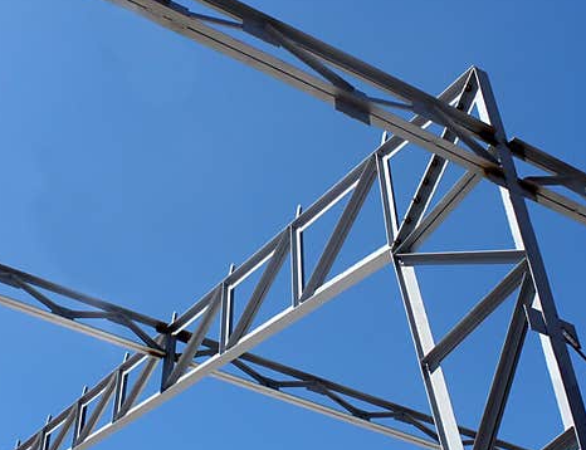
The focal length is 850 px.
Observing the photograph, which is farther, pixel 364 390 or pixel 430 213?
pixel 364 390

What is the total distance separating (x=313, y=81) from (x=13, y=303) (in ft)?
18.3

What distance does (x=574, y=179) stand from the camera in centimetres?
792

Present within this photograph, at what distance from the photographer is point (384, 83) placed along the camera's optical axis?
7.44 meters

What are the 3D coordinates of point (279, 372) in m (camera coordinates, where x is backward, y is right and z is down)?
(-11.68, -0.18, 2.05)

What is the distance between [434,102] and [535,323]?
242cm

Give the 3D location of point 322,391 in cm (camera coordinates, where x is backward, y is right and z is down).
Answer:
(-1190, 42, 236)

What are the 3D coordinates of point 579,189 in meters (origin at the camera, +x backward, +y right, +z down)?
(-7.94, 2.69, -0.33)

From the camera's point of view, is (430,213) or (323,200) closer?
(430,213)

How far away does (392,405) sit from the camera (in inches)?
490

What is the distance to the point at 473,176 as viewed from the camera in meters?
7.28

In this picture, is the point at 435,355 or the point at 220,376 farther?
the point at 220,376

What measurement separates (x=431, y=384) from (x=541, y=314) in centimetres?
114

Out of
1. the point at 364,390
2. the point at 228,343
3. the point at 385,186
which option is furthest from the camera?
the point at 364,390

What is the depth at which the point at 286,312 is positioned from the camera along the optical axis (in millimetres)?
8724

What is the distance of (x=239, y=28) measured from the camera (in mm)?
6939

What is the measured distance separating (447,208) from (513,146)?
2.93 ft

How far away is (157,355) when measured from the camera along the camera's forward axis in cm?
1121

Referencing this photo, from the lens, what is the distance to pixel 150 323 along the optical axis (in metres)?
11.4

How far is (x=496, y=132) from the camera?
739cm

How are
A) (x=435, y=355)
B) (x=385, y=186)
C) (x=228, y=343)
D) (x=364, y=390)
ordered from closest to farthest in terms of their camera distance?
1. (x=435, y=355)
2. (x=385, y=186)
3. (x=228, y=343)
4. (x=364, y=390)

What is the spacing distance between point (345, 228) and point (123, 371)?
15.8 feet

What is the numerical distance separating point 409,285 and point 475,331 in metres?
0.93
